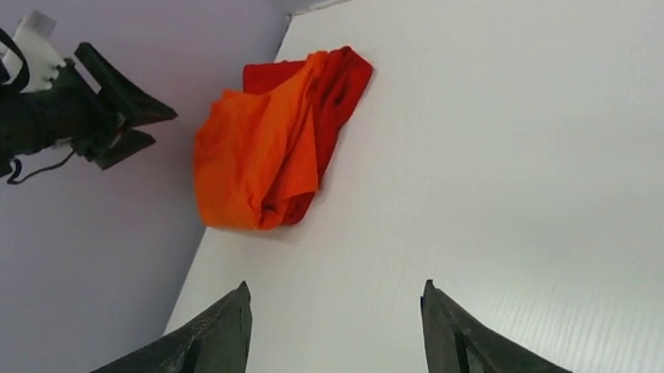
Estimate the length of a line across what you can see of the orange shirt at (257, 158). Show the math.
Real size ≈ 24.7 cm
Opposite edges: (225, 227), (307, 56)
Apparent size = sqrt((307 - 225)^2 + (227 - 56)^2) = 190 px
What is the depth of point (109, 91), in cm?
50.8
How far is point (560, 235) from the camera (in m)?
0.344
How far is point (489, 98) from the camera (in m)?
0.429
